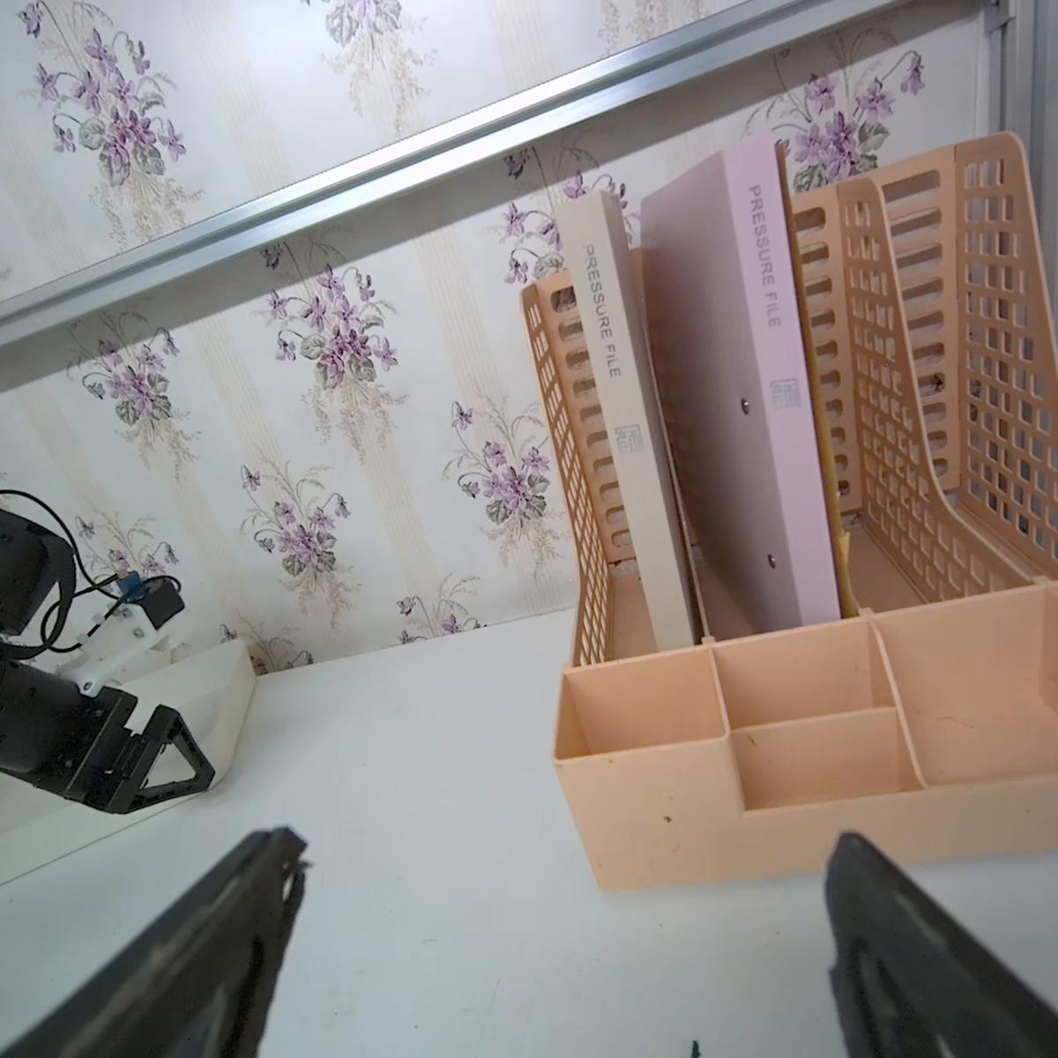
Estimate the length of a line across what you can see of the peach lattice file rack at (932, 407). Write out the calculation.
Physical span ≈ 42.5 cm
Endpoints: (909, 160), (975, 855)
Span in the image = √((975 − 909)² + (855 − 160)²) = 698 px
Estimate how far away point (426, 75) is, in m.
0.453
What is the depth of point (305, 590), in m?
0.643
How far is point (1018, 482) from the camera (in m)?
0.426
